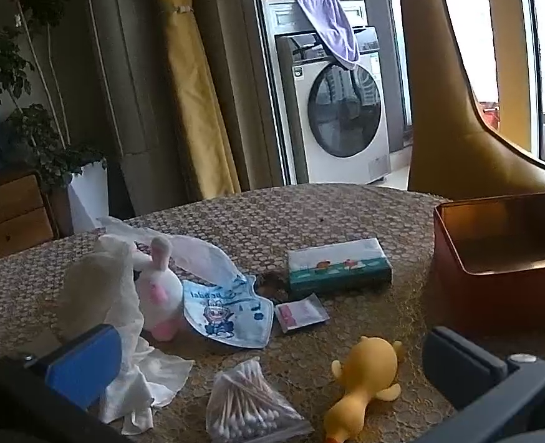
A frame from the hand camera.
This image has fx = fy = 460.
How far would I have to move to get from the bunny @ x=158, y=289 to the spot at pixel x=70, y=203 in a straight line?
Answer:
Roughly 1.58 metres in a straight line.
How far back from the lens is the spot at pixel x=95, y=138?
Answer:
Somewhere near 2.01 metres.
Can you see whether the bunny @ x=158, y=289 or the spot at pixel x=499, y=56 is farther from the camera?
Answer:
The spot at pixel x=499, y=56, by depth.
Which is the far one, the spot at pixel x=468, y=101 or the spot at pixel x=70, y=203?
Answer:
I'd go with the spot at pixel x=70, y=203.
